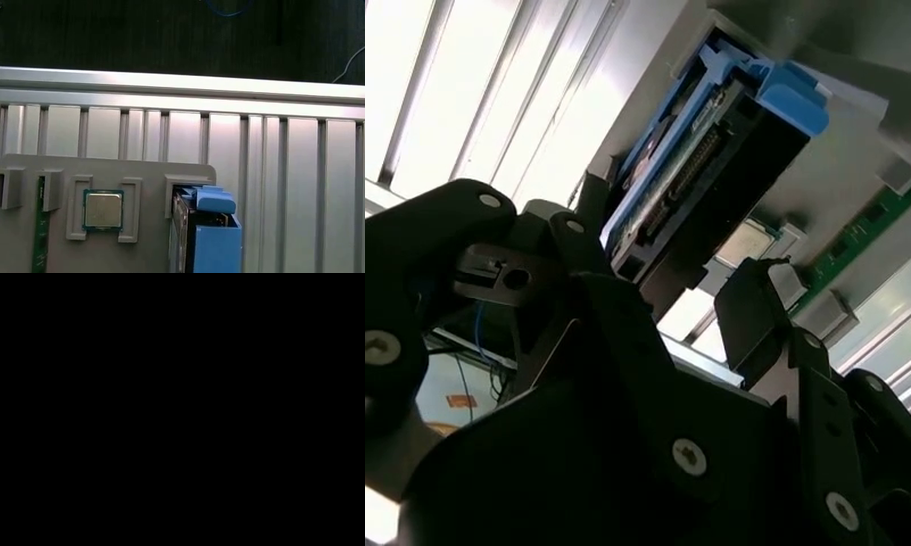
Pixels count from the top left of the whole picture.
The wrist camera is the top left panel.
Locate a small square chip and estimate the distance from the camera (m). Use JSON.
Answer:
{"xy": [103, 210], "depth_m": 0.259}

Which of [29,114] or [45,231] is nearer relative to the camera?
[45,231]

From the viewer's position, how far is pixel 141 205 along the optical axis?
273 millimetres

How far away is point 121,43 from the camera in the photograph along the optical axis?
1105mm

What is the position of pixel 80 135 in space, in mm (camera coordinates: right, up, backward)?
(-100, 1, -287)

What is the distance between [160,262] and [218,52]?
0.969 m

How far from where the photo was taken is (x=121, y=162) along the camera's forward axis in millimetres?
277

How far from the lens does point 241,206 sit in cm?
28.7

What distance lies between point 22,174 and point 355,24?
1321mm

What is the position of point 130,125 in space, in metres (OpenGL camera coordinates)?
(-0.051, 0.011, -0.289)

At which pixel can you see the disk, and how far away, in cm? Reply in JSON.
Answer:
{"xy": [214, 249], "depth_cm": 12.7}

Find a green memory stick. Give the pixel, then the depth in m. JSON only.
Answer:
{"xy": [35, 249], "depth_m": 0.244}

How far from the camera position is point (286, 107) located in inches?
11.83

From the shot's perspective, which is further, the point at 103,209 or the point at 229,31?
the point at 229,31

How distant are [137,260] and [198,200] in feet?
0.577

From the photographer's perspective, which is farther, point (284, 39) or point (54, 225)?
point (284, 39)

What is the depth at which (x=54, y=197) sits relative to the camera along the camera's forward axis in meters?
0.257

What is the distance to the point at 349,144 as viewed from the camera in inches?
11.80

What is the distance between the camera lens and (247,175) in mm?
289

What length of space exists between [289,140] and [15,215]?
0.273 m
